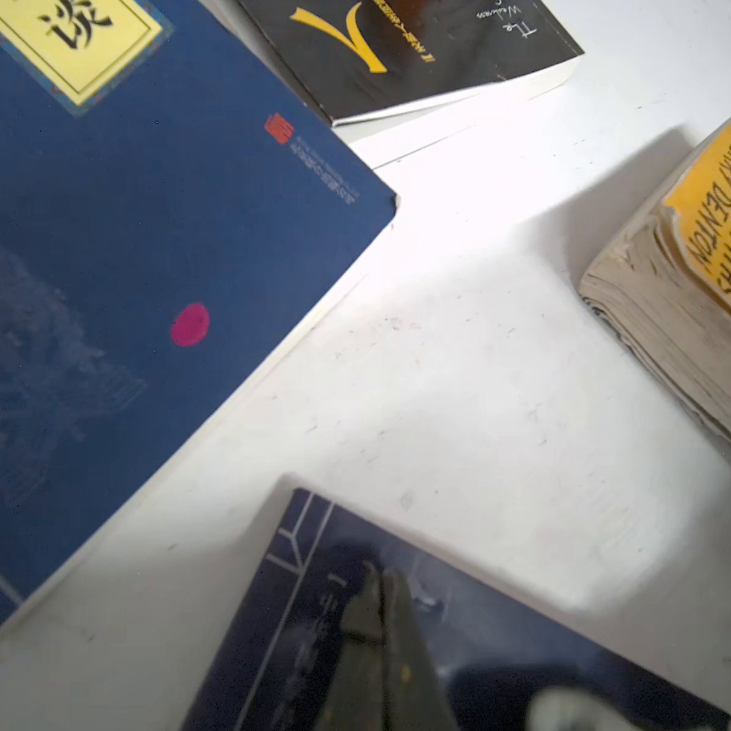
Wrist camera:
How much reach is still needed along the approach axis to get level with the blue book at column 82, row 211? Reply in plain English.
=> Projected onto the approach axis, the distance from the fingertips to the blue book at column 82, row 211 comes to 4.5 cm.
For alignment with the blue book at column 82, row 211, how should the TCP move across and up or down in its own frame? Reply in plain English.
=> The in-plane displacement from the gripper axis to the blue book at column 82, row 211 amounts to 7.4 cm left and 7.3 cm up.
